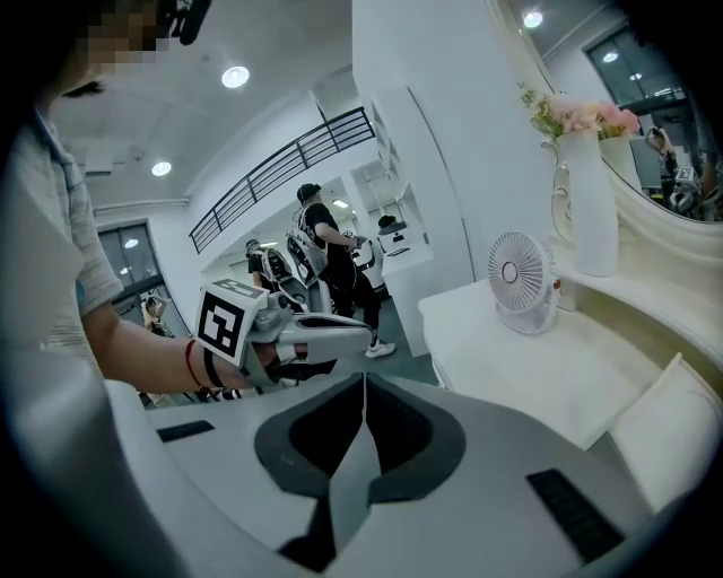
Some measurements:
farther item, the spot at 443,303 vs the spot at 376,160: the spot at 376,160
farther one between the spot at 225,177 and the spot at 374,361: the spot at 225,177
lens-to-spot at 264,164 distance: 2.98m
